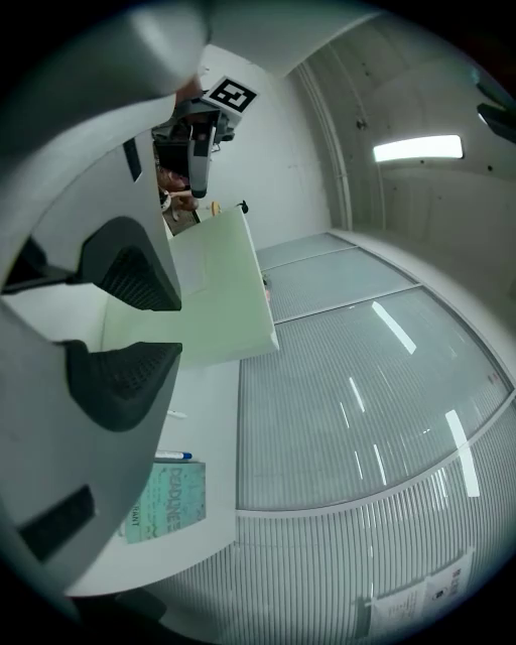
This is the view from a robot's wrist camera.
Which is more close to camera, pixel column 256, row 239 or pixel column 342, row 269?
Pixel column 342, row 269
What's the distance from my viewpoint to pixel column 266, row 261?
Roughly 229 cm
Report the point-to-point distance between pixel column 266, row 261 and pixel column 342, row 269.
Roughly 118 cm
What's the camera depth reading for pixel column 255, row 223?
Roughly 270 cm
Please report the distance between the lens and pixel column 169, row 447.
Roughly 30 cm
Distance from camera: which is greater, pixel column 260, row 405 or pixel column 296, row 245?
Pixel column 296, row 245
